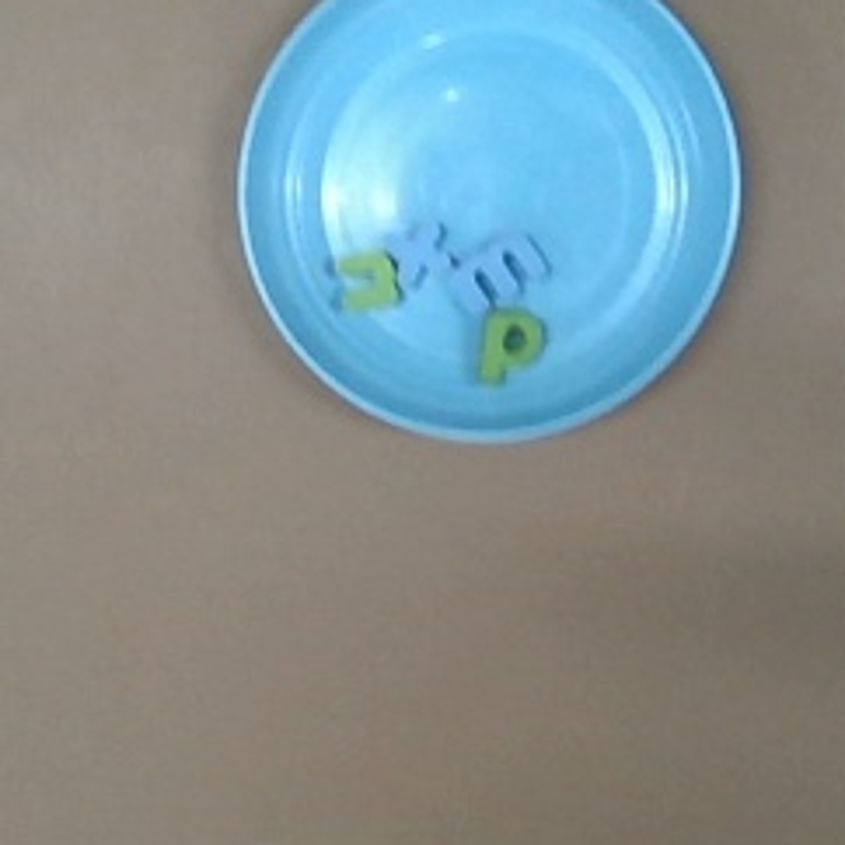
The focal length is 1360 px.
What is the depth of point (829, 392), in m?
0.564
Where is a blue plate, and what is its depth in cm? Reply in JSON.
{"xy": [487, 148], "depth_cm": 56.0}
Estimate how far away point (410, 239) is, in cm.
56.4
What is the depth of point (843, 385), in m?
0.563
